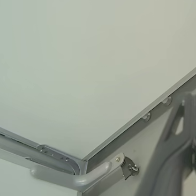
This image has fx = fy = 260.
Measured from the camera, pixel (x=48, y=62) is 74.2 centimeters away.
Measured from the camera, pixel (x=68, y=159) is 97.4 centimeters away.
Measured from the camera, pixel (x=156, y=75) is 73.1 centimeters away.
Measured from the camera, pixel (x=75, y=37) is 68.6 centimeters away.
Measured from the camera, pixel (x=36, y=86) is 79.7 centimeters away.
